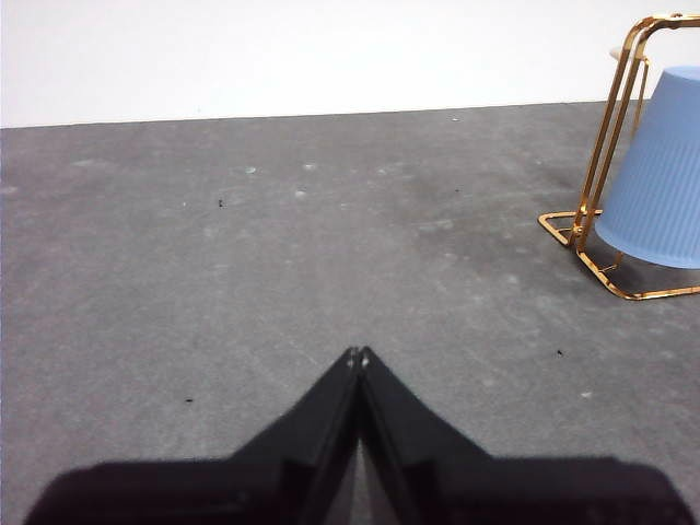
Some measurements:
Measured from the camera, point (x=391, y=401) is 4 inches away.
Of point (x=673, y=353) and point (x=483, y=41), nearest the camera position is point (x=673, y=353).
Point (x=347, y=314) sits 13 inches from the camera.
